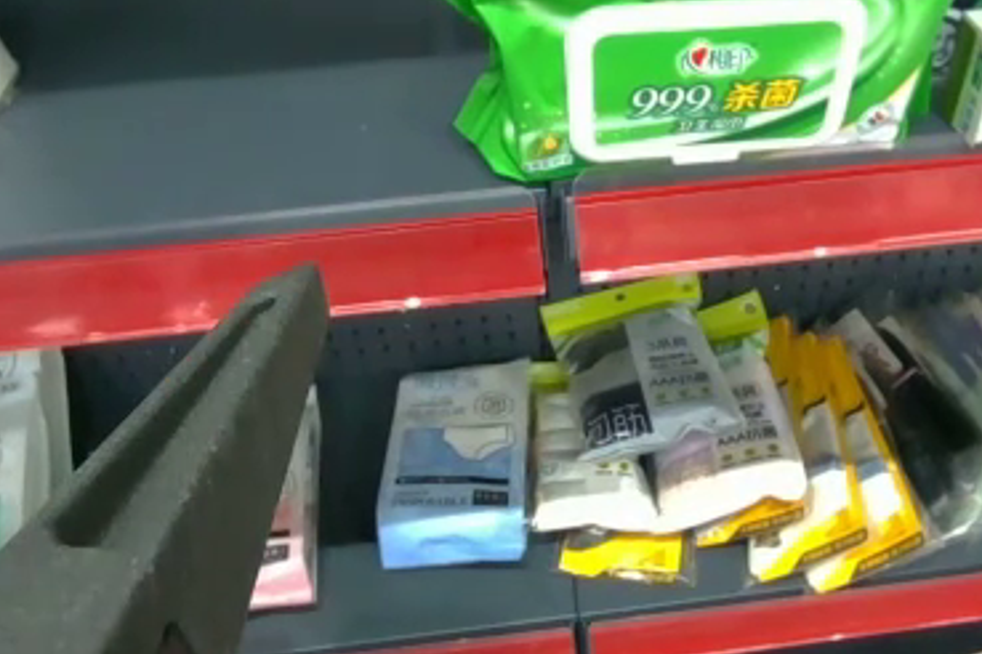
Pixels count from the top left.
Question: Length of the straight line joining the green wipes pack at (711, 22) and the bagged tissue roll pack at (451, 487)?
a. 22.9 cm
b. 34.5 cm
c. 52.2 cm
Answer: c.

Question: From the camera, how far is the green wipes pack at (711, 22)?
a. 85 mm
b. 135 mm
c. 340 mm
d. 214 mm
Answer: c.

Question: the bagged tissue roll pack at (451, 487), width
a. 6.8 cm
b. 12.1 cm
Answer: b.

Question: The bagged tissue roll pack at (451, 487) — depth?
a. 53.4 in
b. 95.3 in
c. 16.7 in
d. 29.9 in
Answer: d.

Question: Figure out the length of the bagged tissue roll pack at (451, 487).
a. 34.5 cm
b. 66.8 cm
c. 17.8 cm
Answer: c.

